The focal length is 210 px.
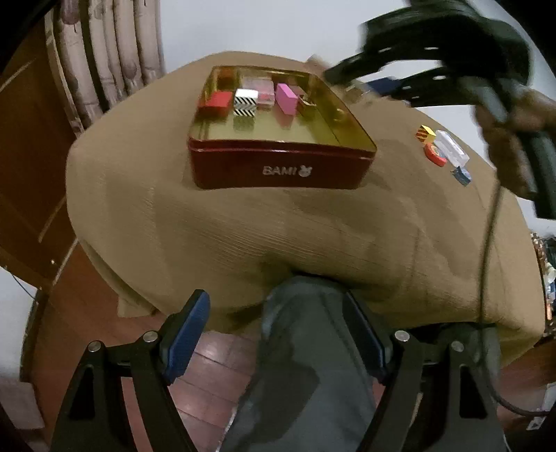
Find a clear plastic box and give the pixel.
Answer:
(452, 147)

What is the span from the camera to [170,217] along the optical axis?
0.197m

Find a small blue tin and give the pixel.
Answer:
(462, 175)

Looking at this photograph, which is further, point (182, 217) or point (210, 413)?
point (210, 413)

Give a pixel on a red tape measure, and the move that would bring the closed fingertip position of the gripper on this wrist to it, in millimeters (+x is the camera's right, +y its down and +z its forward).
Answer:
(436, 154), offset (293, -184, 163)

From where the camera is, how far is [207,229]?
0.639 feet

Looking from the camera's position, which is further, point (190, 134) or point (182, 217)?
point (182, 217)

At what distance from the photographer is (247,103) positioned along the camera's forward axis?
0.805 ft

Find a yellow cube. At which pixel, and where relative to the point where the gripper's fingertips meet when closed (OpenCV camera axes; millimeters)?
(426, 134), offset (299, -239, 186)

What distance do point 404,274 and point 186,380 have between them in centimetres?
70.7

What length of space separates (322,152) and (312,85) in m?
0.223

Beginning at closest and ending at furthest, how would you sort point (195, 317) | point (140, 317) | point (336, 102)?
1. point (195, 317)
2. point (336, 102)
3. point (140, 317)

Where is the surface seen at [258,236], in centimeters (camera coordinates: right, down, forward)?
(-1.6, 0.1, 18.7)

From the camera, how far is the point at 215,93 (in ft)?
0.853

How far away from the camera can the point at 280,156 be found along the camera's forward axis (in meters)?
0.169

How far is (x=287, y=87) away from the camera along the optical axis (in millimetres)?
271

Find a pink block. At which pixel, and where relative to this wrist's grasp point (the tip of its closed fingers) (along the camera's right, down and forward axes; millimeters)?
(286, 98), offset (14, -234, 133)

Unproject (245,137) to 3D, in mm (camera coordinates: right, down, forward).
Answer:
(-39, -121, 241)

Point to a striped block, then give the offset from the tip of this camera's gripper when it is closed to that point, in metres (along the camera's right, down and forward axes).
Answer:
(245,102), offset (-0.042, -0.213, 0.113)

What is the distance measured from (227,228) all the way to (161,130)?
17.9 centimetres

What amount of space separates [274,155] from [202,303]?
12.5 centimetres

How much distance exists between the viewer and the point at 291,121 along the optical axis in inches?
10.78

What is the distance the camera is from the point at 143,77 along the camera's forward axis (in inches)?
21.08
